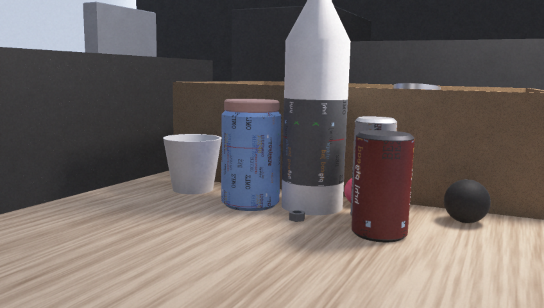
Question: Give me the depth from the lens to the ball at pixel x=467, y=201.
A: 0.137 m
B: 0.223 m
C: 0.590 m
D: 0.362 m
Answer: C

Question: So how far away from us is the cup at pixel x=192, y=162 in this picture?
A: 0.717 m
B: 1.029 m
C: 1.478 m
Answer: A

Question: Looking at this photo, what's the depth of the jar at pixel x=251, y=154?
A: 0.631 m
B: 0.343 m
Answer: A

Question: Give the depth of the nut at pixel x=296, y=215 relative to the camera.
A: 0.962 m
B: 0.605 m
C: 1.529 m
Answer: B

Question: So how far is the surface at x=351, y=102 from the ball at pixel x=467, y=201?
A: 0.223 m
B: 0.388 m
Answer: A

